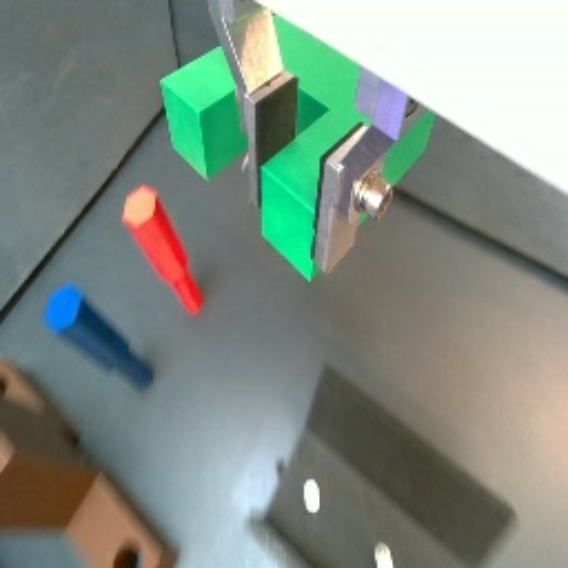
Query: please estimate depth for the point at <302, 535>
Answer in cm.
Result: 22.1 centimeters
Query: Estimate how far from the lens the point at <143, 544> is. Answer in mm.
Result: 207 millimeters
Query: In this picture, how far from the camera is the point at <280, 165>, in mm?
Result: 151 millimeters
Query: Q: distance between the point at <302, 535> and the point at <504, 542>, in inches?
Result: 4.9 inches
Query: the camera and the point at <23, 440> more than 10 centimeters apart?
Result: yes
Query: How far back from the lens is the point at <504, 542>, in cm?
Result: 21.2 centimeters
